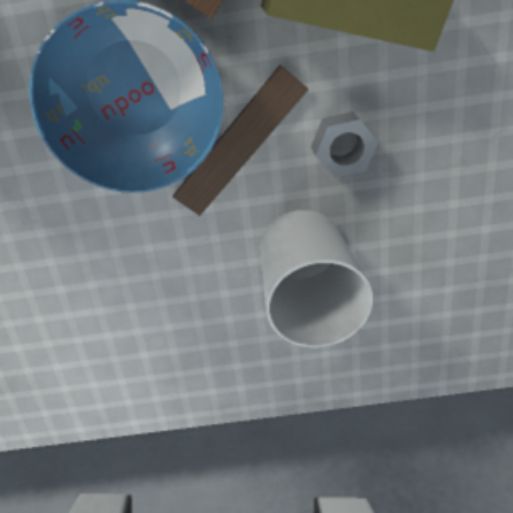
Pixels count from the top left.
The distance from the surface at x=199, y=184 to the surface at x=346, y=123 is 11.4 cm.
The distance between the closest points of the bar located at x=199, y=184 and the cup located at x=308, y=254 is 5.0 cm.
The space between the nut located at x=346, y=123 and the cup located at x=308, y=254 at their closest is 3.6 cm.
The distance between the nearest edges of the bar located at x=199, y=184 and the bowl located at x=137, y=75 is 2.0 cm.
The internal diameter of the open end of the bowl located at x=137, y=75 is 11.7 cm.
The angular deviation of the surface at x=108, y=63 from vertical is 90°.
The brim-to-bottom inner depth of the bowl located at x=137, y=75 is 4.0 cm.
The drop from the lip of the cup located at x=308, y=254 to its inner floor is 8.0 cm.
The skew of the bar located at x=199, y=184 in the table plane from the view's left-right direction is 50°.
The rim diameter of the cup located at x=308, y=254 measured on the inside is 6.8 cm.
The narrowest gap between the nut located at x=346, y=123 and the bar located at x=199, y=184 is 2.3 cm.
